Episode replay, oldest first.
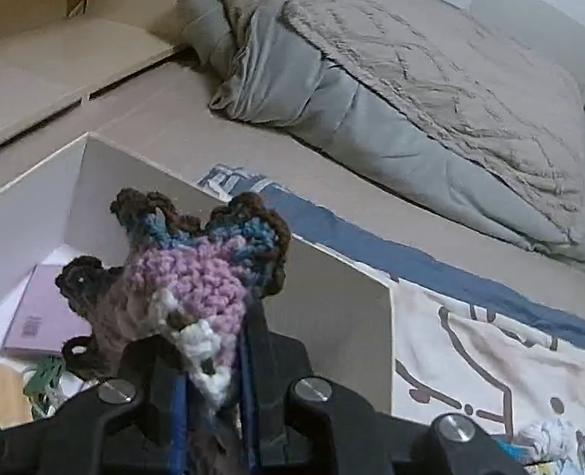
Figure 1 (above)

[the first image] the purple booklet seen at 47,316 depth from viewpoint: 29 centimeters
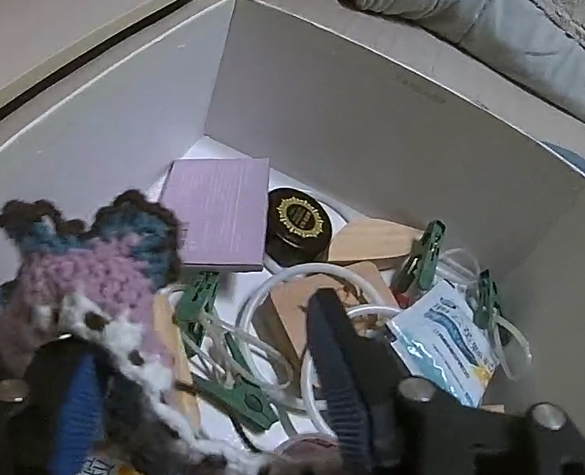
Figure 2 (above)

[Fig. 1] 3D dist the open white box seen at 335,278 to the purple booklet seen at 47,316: 21 centimeters
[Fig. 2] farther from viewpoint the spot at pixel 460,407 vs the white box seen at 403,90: the white box seen at 403,90
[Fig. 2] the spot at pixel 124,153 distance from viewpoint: 22 centimeters
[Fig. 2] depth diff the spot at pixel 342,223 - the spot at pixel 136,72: 12 centimeters
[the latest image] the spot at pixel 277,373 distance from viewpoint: 23 centimeters
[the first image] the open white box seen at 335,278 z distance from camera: 34 centimeters
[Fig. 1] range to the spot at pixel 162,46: 79 centimeters
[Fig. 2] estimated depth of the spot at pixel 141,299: 11 centimeters
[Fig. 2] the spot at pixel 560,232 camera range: 27 centimeters
